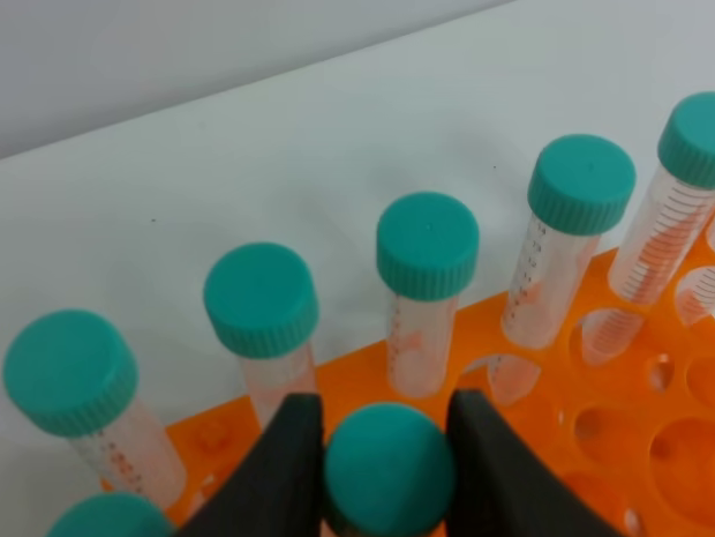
Question: How far is pixel <62, 403> from me, looking through this camera? Tell me briefly.
Answer: About 0.13 m.

Question: How far is pixel <435, 162> from me, looking through this camera? Tell me briefly.
Answer: About 0.32 m.

Question: How far is pixel <303, 350> from me, looking through this camera? Tell me briefly.
Answer: About 0.15 m.

Question: How far is the test tube located at <386, 469> from me, looking through this camera? Tell me briefly.
Answer: About 0.10 m.

Question: How far is pixel <293, 322> from me, looking through this camera? Tell me briefly.
Answer: About 0.13 m.

